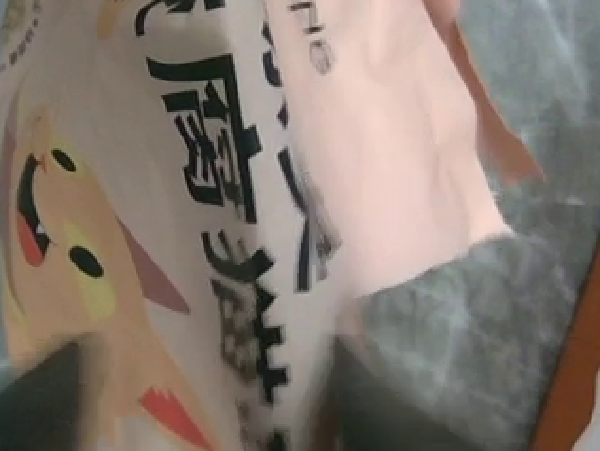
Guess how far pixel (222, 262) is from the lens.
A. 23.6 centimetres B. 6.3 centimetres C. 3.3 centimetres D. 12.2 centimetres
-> D
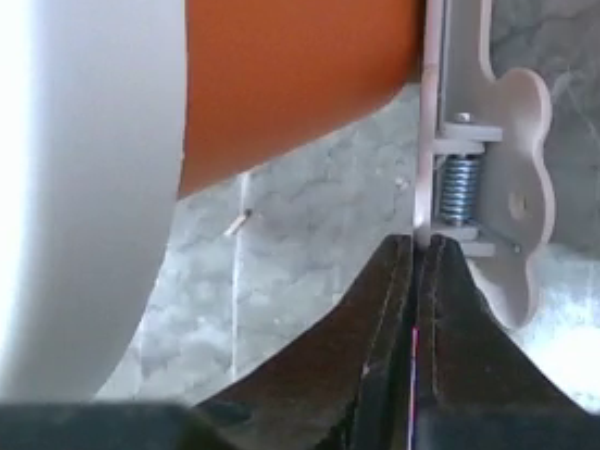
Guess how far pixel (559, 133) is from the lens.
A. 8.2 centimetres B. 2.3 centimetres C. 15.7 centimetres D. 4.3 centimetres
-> C
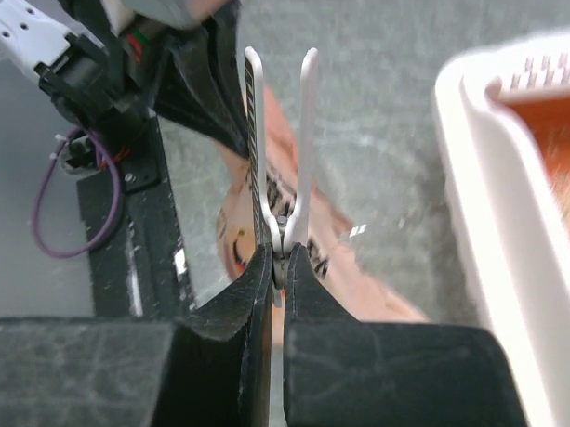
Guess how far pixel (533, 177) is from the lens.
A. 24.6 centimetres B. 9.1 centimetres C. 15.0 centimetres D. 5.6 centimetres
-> A
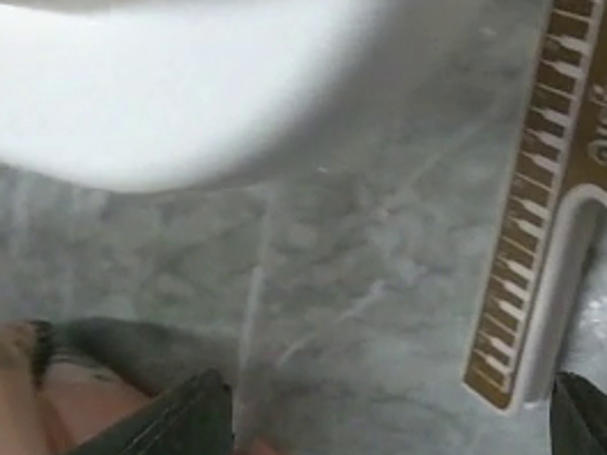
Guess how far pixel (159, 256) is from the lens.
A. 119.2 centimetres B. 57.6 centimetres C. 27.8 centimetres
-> C
